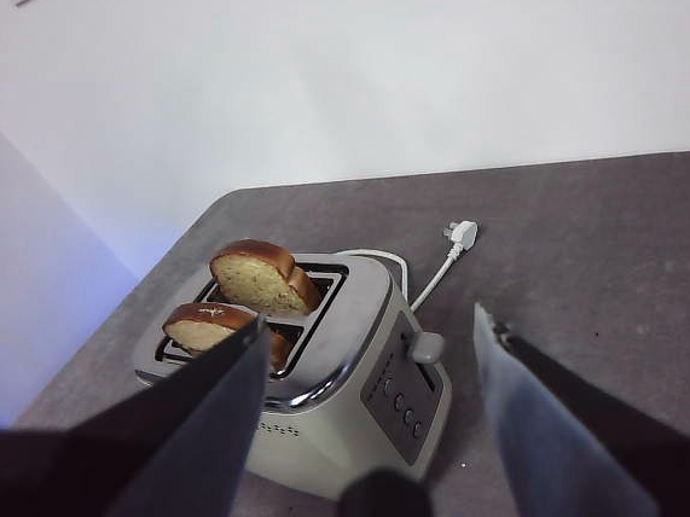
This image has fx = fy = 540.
**Using top-left origin pixel coordinates, which of the toaster at (357, 402) or the bread at (257, 274) has the maximum vertical coordinate?**
the toaster

**Would pushing the bread at (257, 274) toward the gripper mean moving it leftward in the camera's view?**
no

**If y coordinates were measured upward from the bottom edge of the photo, which of the toaster at (357, 402) or the bread at (257, 274) would have the larger y?**
the bread

**Gripper's trailing side when heading for the bread at (257, 274), camera view: left or right?**
right

